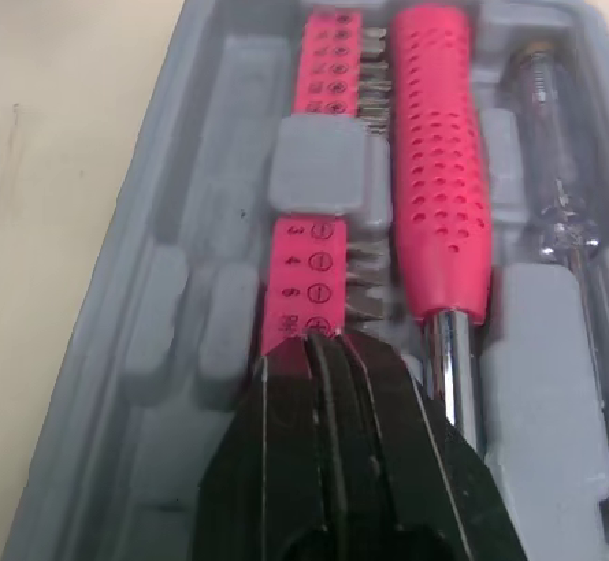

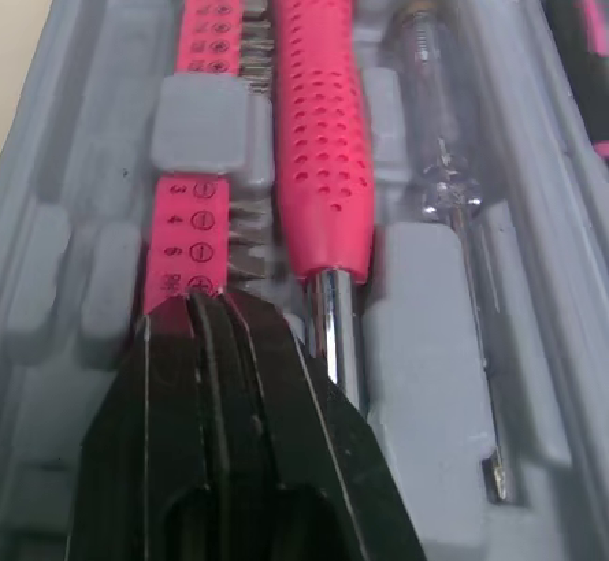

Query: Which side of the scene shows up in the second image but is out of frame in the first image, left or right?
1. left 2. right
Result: 2
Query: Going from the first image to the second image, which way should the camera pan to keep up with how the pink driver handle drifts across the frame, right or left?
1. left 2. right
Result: 1
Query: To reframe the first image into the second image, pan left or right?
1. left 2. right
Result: 2
